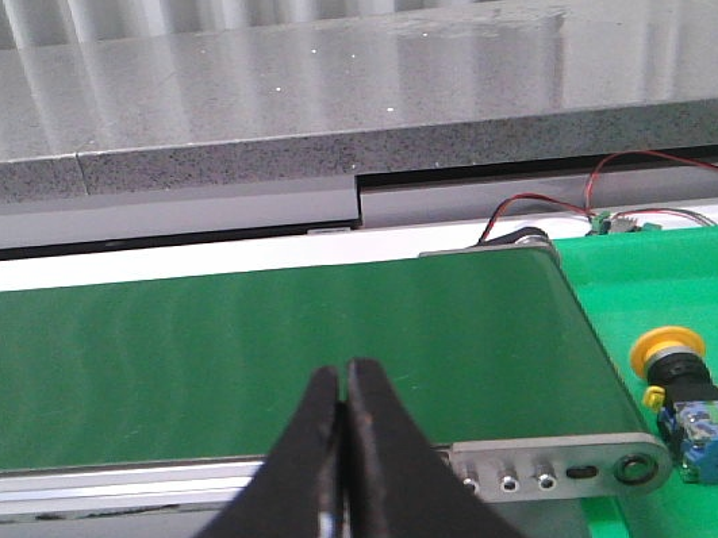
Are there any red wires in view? Yes, there are red wires in view.
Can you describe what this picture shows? A dark gripper reaches over a flat green surface with a metal edge, with red wires and small parts to the right and a speckled grey stone slab behind.
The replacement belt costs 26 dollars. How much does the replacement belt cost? It costs 26 dollars.
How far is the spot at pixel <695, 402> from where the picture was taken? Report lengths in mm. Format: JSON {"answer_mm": 328}
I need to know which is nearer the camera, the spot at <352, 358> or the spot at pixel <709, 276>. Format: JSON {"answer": "spot at <352, 358>"}
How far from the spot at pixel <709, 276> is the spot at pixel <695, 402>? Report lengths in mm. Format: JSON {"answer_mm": 168}
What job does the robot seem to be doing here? It seems to be working over a green conveyor-like surface, though its exact task isn't clear.
